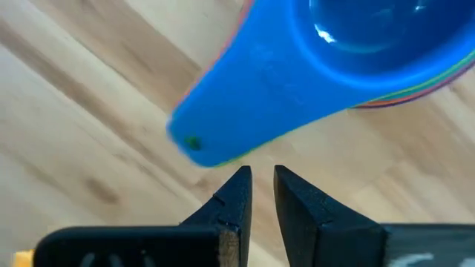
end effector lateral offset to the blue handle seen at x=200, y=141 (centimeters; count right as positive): -2.9
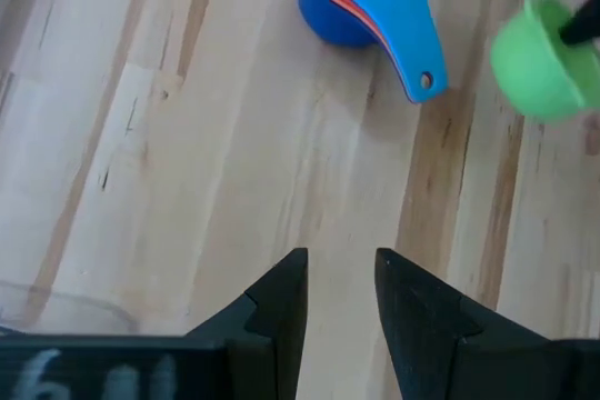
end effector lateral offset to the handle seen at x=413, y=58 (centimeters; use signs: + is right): 5.2
